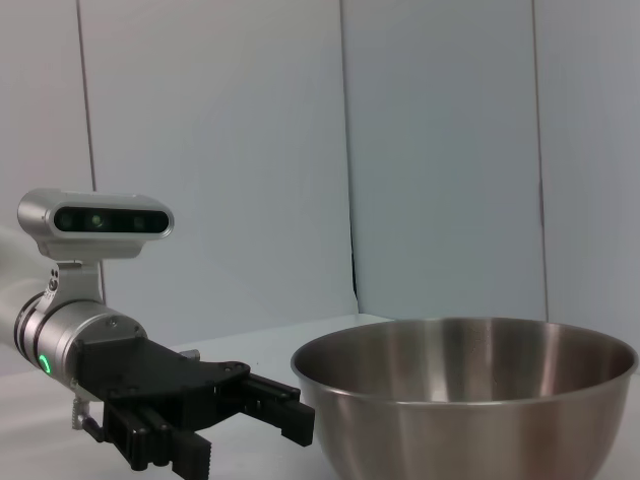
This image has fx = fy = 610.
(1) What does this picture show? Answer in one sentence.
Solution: A robot arm with a black gripper and a mounted camera is next to a shiny metal bowl on a white surface, with pale panels behind.
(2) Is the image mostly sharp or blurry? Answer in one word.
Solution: Sharp
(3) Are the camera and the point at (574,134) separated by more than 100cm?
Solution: no
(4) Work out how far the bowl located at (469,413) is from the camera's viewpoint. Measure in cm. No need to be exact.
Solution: 32cm
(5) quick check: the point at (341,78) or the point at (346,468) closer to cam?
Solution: the point at (346,468)
